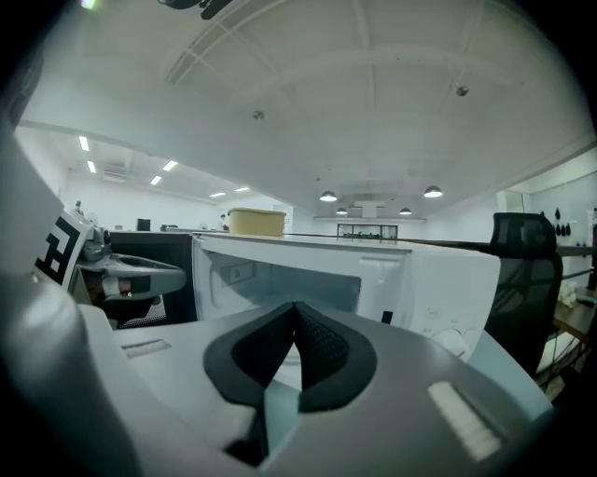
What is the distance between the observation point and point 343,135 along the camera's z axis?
9.578ft

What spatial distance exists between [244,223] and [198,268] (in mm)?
140

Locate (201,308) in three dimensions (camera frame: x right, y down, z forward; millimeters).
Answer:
(-206, 165, 255)

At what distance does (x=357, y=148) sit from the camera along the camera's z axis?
3.247 metres

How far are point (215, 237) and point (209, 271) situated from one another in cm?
9.5

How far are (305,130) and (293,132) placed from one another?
11.57 inches

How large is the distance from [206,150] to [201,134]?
0.321 meters

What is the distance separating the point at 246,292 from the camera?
1.310 feet

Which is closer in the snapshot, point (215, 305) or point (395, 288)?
point (395, 288)

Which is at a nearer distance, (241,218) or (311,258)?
(311,258)

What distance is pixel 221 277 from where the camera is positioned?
0.327 metres

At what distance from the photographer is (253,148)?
293.8cm

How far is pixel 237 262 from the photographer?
0.376 meters

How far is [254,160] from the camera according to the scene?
10.153ft

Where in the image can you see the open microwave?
(439, 280)

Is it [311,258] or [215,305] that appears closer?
[311,258]

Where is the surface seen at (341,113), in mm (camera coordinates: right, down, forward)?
(959, -2538, 2346)

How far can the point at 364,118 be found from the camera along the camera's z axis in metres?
2.368
